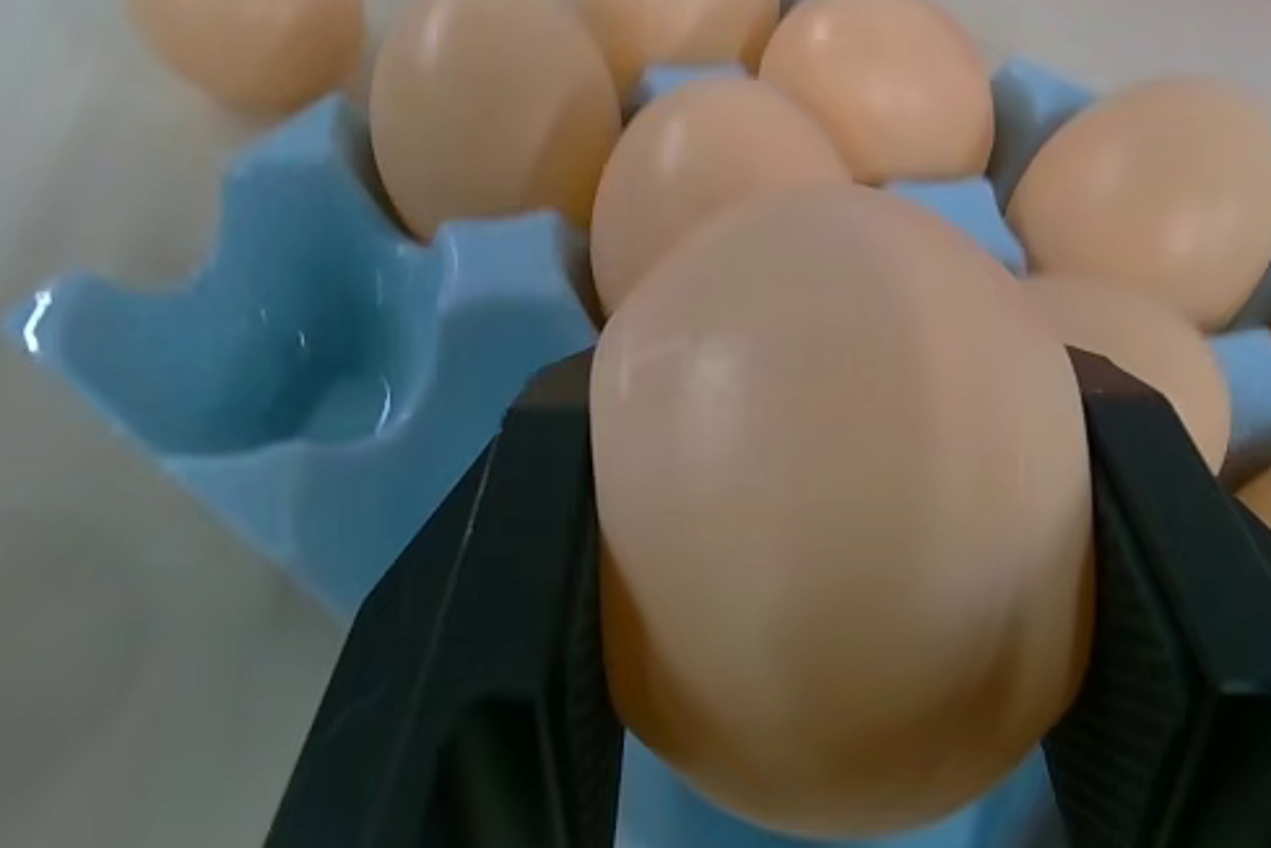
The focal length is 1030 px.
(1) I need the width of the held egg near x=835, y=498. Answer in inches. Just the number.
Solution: 1.3
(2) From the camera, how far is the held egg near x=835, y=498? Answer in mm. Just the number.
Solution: 63
